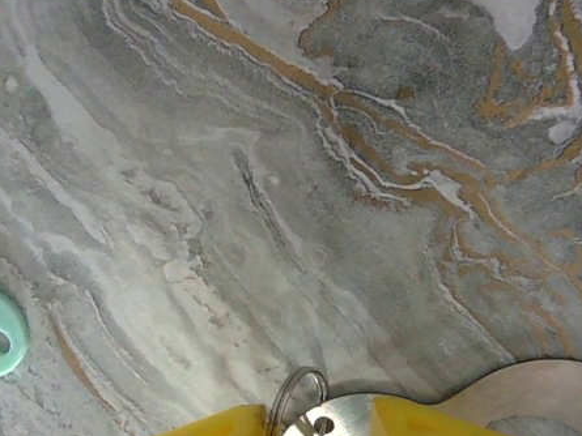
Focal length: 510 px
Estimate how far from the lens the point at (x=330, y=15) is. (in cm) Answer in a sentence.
The image puts the point at (x=330, y=15) at a depth of 8.9 cm.
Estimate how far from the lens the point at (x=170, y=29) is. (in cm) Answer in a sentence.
The image puts the point at (x=170, y=29) at a depth of 9.3 cm.
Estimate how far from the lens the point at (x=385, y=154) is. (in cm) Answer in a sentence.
The image puts the point at (x=385, y=154) at a depth of 9.3 cm.
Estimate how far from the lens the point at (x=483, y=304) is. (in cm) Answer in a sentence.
The image puts the point at (x=483, y=304) at a depth of 9.7 cm.
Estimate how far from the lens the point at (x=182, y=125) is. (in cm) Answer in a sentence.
The image puts the point at (x=182, y=125) at a depth of 9.7 cm.
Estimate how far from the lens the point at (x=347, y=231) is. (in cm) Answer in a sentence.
The image puts the point at (x=347, y=231) at a depth of 9.7 cm.
